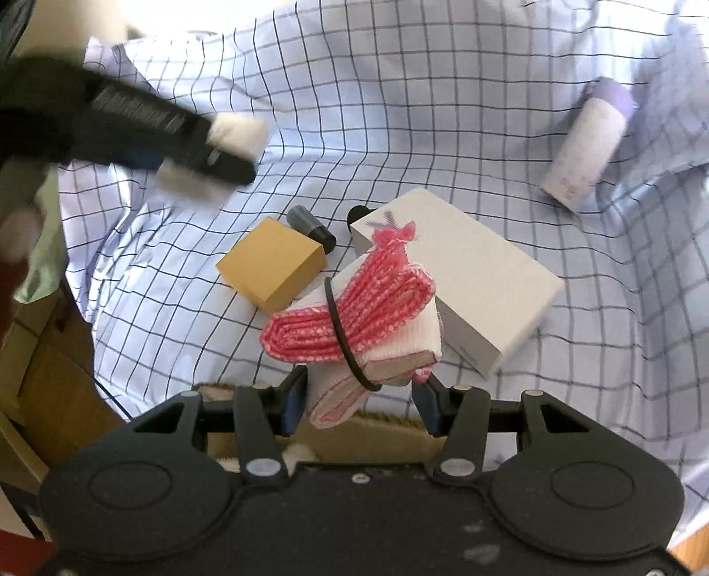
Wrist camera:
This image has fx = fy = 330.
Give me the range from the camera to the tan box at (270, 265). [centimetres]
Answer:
30.7 centimetres.
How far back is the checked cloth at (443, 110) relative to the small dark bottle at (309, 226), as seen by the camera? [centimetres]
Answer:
6.2 centimetres.
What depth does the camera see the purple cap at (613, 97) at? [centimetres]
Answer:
25.5 centimetres.
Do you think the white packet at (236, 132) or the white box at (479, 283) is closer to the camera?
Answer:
The white packet.
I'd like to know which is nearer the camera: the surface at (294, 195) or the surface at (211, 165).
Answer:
The surface at (211, 165).
